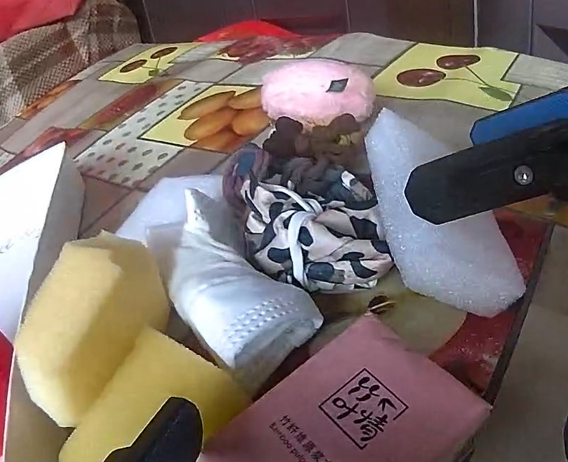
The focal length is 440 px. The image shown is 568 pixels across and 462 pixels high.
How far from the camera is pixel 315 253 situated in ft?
0.50

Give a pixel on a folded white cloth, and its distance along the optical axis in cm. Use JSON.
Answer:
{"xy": [244, 290], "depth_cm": 14.6}

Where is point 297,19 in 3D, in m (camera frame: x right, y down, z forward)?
(0.007, -0.408, 0.784)

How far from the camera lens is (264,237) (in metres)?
0.17

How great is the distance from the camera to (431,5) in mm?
476

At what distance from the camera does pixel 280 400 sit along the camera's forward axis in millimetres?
116

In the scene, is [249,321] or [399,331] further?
[399,331]

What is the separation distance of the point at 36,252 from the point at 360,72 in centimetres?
20.7

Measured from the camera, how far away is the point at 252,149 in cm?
20.9

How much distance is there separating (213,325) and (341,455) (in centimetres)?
6.0

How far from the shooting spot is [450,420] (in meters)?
0.10

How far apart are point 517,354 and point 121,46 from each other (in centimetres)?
83.6

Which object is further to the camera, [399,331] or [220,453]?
[399,331]

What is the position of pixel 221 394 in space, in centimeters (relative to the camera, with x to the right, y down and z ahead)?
(-2.0, 4.8, 12.6)

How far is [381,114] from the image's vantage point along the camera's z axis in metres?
0.18

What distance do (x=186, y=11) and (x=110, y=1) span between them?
0.18m

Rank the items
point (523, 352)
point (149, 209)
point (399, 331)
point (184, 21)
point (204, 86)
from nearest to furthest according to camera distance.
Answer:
point (523, 352)
point (399, 331)
point (149, 209)
point (204, 86)
point (184, 21)

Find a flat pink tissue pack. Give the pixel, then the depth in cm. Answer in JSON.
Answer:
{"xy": [346, 448], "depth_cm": 10.1}

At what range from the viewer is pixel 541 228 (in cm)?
18.0
